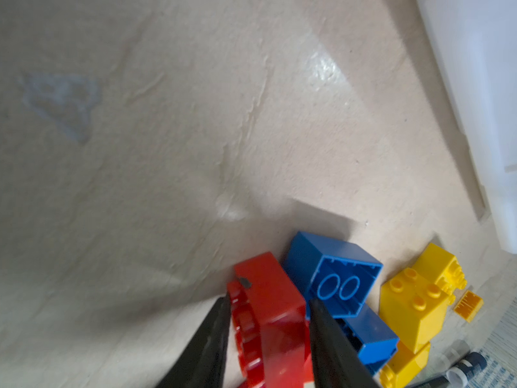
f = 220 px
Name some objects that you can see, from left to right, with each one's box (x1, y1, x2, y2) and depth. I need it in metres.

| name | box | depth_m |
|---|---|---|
| blue toy brick | [282, 232, 383, 318] | 0.107 |
| blue toy brick | [337, 305, 399, 375] | 0.124 |
| yellow toy brick | [379, 268, 455, 353] | 0.152 |
| yellow toy brick | [412, 243, 467, 295] | 0.172 |
| black marker | [446, 352, 487, 388] | 0.374 |
| yellow toy brick | [454, 290, 484, 322] | 0.272 |

